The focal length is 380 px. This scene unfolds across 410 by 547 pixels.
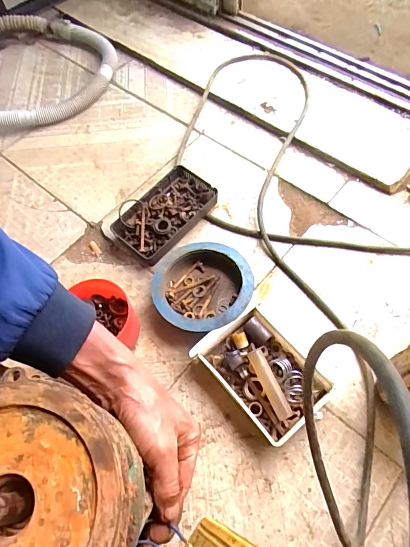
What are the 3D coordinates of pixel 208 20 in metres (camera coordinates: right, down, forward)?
(0.008, -0.571, 0.854)

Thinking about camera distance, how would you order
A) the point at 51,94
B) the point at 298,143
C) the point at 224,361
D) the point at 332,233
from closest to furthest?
the point at 224,361 < the point at 332,233 < the point at 298,143 < the point at 51,94

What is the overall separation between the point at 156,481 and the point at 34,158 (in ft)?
2.22

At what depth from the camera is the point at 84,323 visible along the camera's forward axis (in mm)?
323

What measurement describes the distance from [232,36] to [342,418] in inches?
31.44

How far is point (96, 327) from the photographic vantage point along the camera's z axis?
325mm

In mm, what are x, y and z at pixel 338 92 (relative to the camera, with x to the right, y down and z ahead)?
(281, -380, 795)

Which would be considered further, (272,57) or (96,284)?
(272,57)

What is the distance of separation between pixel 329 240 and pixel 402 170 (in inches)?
8.43

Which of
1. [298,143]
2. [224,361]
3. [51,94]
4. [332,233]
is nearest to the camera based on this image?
[224,361]

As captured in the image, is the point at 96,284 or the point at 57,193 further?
the point at 57,193

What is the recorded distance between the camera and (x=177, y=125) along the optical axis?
2.538 feet

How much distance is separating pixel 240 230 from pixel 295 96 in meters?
0.34

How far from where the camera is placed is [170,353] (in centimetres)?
57.5

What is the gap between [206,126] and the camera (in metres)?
0.78

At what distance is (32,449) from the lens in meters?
0.24

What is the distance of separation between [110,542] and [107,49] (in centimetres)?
90.7

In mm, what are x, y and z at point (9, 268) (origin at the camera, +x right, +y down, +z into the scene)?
(-153, -4, 297)

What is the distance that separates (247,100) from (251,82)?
0.06 metres

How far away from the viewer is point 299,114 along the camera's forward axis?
2.522ft

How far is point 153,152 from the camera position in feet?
2.47

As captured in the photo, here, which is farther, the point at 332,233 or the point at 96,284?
the point at 332,233

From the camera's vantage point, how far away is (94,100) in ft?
2.64
